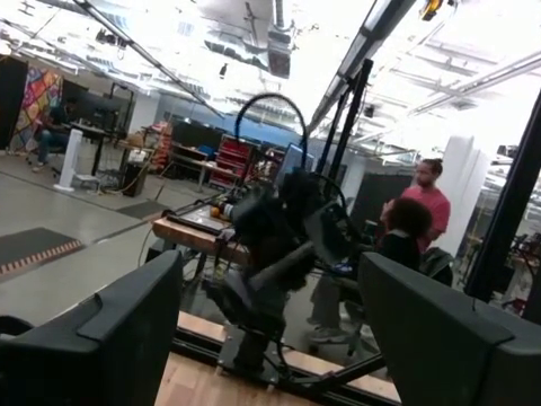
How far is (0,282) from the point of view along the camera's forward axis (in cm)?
226.8

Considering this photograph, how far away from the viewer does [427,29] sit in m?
3.460

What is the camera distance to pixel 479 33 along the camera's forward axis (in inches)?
137.10

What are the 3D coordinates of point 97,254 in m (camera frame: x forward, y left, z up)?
(3.212, 1.581, -0.468)

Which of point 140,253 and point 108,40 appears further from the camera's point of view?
point 108,40

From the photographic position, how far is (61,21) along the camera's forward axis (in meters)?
5.113

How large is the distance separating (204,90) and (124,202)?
206.6cm

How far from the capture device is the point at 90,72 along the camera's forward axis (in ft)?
17.690

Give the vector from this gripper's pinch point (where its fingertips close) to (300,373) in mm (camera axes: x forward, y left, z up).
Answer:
(640, -58, -331)

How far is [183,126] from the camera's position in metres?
5.640

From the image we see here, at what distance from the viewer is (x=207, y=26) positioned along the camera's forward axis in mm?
5101

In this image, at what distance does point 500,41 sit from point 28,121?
5954 millimetres

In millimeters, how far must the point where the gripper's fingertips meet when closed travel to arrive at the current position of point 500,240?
695

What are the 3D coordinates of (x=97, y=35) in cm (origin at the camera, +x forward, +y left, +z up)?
(523.3, 257.5, 249.0)

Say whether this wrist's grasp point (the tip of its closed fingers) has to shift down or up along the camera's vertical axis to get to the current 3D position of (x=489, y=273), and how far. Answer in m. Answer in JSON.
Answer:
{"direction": "down", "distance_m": 0.107}

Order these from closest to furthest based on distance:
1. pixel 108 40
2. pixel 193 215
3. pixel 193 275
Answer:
1. pixel 193 215
2. pixel 193 275
3. pixel 108 40

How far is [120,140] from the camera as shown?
18.001 feet

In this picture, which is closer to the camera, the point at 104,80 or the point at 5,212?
the point at 5,212

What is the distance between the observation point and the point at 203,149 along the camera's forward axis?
5.670 meters

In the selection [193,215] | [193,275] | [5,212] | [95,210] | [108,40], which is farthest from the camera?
[108,40]

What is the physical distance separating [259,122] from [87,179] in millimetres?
2681

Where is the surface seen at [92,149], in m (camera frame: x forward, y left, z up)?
(5.447, 2.748, 0.829)

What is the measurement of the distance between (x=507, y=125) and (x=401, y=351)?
5432mm

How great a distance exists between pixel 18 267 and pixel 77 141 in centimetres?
294.0

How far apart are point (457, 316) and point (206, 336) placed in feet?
2.629

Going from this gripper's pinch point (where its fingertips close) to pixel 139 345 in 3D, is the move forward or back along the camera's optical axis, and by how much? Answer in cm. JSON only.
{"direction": "back", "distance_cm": 3.9}
